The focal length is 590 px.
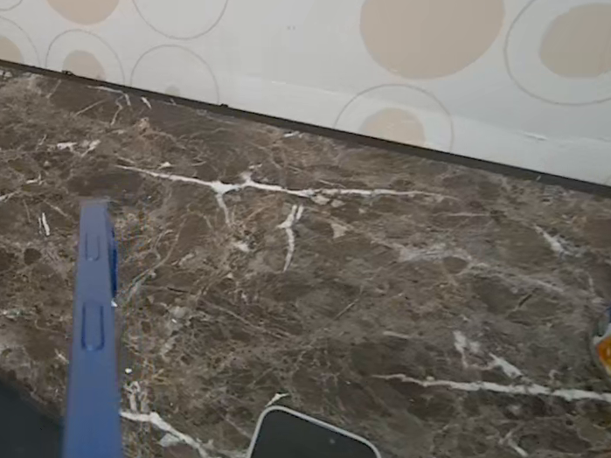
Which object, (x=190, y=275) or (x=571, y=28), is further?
(x=571, y=28)

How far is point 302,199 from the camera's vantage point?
53.3 cm

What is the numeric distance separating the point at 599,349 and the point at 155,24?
443 mm

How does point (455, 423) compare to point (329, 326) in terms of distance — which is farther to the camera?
point (329, 326)

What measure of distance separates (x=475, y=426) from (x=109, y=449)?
1.231ft

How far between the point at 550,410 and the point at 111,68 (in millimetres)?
490

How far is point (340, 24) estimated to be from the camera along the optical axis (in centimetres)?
56.8

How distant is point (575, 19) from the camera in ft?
1.767

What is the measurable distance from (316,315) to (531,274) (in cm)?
16.1

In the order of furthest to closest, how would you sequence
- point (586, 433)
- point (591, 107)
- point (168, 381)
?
point (591, 107)
point (586, 433)
point (168, 381)

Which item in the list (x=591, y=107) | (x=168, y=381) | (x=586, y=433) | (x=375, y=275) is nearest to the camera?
(x=168, y=381)

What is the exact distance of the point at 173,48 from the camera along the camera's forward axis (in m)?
0.610

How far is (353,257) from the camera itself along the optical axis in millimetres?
499

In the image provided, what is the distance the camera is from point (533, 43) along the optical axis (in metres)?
0.555

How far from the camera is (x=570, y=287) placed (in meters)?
0.513

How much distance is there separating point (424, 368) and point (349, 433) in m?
0.079

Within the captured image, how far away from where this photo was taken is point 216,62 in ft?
2.006

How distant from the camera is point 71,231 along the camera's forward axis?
18.49 inches

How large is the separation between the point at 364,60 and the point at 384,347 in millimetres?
258

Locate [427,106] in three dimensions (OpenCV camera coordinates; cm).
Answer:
(9.7, -10.4, 60.6)

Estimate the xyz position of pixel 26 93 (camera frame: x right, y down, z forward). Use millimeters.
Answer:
(-294, -139, 579)

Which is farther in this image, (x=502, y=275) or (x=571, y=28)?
(x=571, y=28)

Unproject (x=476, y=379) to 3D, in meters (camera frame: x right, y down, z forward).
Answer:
(0.101, 0.093, 0.448)
